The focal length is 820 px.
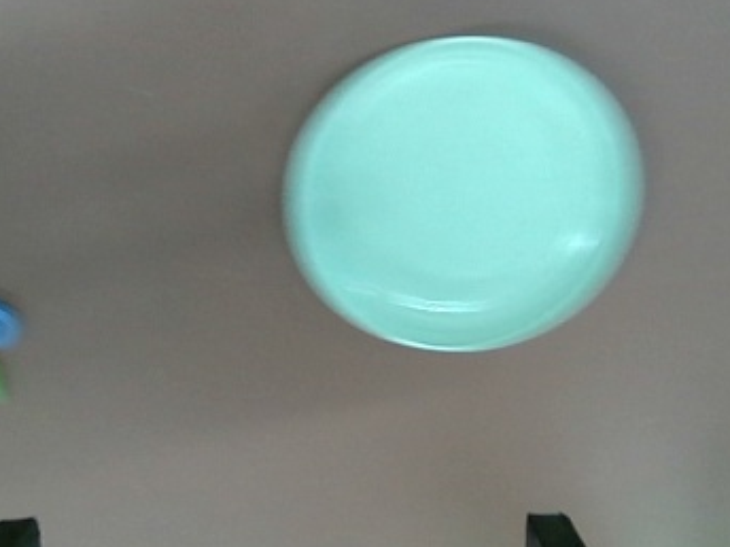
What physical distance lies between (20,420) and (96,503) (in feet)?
0.286

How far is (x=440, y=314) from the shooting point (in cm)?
53.1

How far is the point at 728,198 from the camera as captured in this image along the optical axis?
1.668 feet

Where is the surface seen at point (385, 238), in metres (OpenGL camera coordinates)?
(0.012, 0.022, -0.511)

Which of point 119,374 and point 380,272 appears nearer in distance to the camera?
point 380,272

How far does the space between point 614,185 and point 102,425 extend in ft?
1.245

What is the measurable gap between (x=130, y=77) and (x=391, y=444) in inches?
12.04

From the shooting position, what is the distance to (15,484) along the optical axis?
602 millimetres

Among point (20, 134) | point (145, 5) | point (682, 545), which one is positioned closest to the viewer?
point (145, 5)

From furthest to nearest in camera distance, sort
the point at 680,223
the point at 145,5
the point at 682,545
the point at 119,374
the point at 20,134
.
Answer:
the point at 682,545
the point at 119,374
the point at 680,223
the point at 20,134
the point at 145,5

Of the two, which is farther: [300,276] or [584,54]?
[300,276]

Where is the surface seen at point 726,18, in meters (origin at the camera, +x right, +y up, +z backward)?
(0.203, 0.144, -0.459)

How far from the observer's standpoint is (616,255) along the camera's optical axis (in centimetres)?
50.2

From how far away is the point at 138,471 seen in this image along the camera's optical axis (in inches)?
23.53

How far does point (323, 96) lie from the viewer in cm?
47.4

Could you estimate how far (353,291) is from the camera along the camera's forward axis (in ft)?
1.678

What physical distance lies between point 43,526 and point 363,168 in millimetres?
374

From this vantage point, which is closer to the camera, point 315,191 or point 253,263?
point 315,191

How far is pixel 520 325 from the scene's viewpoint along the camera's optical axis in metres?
0.528

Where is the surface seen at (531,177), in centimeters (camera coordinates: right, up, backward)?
(10.0, 5.8, -49.5)

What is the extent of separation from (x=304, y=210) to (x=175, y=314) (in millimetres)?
124

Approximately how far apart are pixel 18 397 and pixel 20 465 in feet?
0.198

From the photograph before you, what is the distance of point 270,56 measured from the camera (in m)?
0.464
